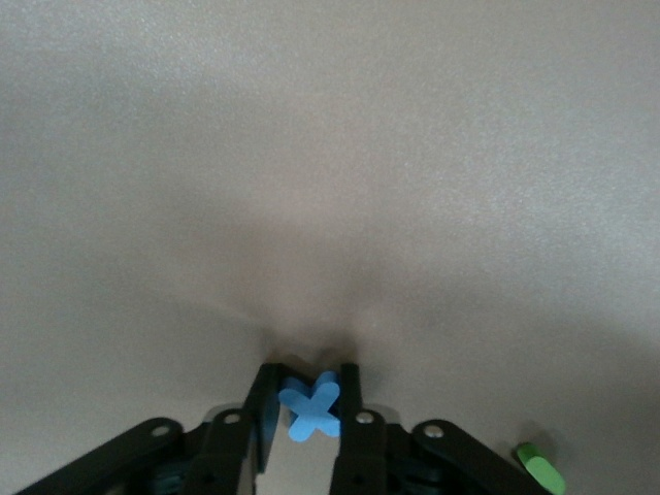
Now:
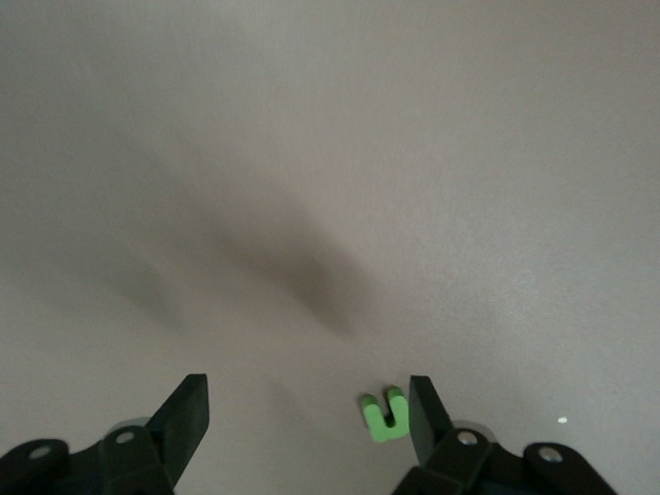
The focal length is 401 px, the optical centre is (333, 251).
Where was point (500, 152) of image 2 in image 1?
[542, 121]
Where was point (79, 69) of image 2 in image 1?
[12, 249]
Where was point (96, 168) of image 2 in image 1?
[80, 346]
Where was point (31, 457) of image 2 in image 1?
on the gripper
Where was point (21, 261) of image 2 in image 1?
[49, 473]
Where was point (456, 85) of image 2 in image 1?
[450, 65]
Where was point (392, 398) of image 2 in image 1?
[525, 464]
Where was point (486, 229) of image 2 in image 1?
[561, 222]
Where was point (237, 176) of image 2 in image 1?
[235, 290]
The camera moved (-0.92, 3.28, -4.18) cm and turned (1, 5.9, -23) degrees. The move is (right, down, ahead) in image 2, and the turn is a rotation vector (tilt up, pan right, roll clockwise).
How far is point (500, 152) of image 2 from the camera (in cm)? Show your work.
In image 1: (542, 121)
Lens distortion: small
Without the rotation = (542, 121) rotated by (-1, -5.9, 23) degrees = (523, 214)
Parallax in y = 214 - 152 = 62 px
Pixels from centre = 214 - 251 = -37 px
Depth = (focal length · move down - pixels from centre · move ahead) / parallax = (401 · 3.28 - (-37) · (-4.18)) / 62 = (1315.28 - 154.66) / 62 = 1160.62 / 62 = 18.7 cm
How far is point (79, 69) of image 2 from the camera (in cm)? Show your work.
In image 1: (12, 249)
Lens distortion: small
Without the rotation = (12, 249) rotated by (-1, -5.9, 23) degrees = (-32, 111)
Parallax in x = -32 - 79 = -111 px
Pixels from centre = -32 - 333 = -365 px
Depth = (focal length · move right - pixels from centre · move ahead) / parallax = (401 · (-0.92) - (-365) · (-4.18)) / (-111) = (-368.92 - 1525.7) / (-111) = -1894.62 / (-111) = 17.1 cm
